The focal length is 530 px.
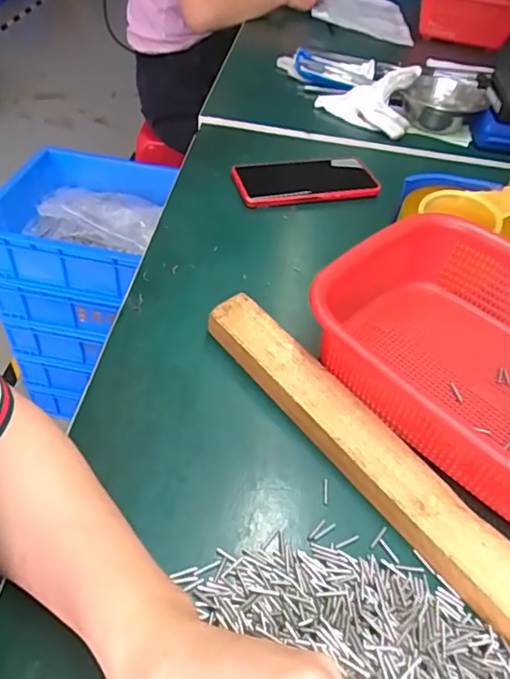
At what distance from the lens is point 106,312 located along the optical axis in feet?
3.11

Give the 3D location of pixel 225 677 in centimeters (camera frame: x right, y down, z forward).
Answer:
(-1.1, 12.2, 19.6)

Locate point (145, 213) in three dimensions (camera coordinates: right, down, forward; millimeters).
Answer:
(-205, -237, 981)

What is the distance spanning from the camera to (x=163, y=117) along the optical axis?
115.3 cm

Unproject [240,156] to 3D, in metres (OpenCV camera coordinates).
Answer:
(-0.018, -0.224, 0.640)

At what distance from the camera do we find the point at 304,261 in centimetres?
53.5

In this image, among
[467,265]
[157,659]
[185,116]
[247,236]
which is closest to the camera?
[157,659]

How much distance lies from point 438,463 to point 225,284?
24.3 cm

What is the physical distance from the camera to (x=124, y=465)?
0.37 metres

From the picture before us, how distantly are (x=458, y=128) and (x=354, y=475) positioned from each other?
0.58m

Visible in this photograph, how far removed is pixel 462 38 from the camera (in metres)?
1.07

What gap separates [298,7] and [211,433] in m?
1.05

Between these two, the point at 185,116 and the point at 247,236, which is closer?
the point at 247,236

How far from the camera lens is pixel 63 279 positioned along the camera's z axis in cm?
90.6

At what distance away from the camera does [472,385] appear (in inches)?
16.89

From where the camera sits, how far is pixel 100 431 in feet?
1.25

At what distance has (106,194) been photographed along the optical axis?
1.05m

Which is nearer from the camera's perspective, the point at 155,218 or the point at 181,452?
the point at 181,452

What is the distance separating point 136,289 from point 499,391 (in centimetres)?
32.1

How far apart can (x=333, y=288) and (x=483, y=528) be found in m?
0.19

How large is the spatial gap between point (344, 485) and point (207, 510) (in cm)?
9.6

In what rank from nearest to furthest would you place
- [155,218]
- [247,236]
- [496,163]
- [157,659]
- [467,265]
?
1. [157,659]
2. [467,265]
3. [247,236]
4. [496,163]
5. [155,218]

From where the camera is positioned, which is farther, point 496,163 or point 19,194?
point 19,194
